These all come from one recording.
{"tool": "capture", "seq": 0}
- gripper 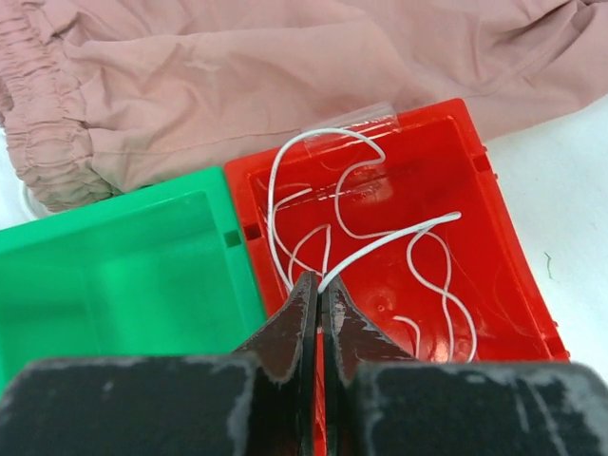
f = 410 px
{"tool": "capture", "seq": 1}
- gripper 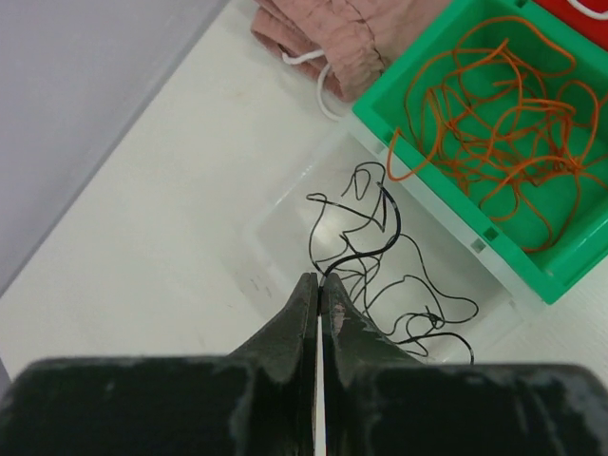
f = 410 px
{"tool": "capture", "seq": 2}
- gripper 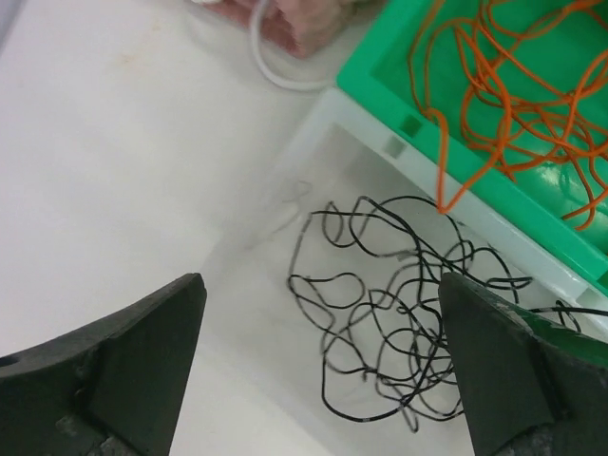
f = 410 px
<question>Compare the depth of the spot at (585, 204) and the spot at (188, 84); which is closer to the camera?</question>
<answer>The spot at (585, 204)</answer>
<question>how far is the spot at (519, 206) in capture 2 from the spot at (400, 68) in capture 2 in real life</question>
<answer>0.082 metres</answer>
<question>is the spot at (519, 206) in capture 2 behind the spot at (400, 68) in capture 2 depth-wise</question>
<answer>No</answer>
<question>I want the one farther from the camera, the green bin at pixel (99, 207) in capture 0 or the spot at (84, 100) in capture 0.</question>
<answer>The spot at (84, 100) in capture 0</answer>
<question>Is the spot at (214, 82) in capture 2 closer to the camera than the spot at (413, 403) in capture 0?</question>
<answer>No</answer>
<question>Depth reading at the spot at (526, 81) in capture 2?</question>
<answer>0.198 metres</answer>
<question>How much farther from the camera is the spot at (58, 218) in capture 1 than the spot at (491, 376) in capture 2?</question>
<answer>0.419 metres</answer>
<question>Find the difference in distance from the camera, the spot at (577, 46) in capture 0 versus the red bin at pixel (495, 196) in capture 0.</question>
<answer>0.061 metres</answer>
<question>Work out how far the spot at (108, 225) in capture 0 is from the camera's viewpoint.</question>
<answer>0.193 metres</answer>
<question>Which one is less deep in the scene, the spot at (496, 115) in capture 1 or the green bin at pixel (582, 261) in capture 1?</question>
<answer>The green bin at pixel (582, 261) in capture 1</answer>
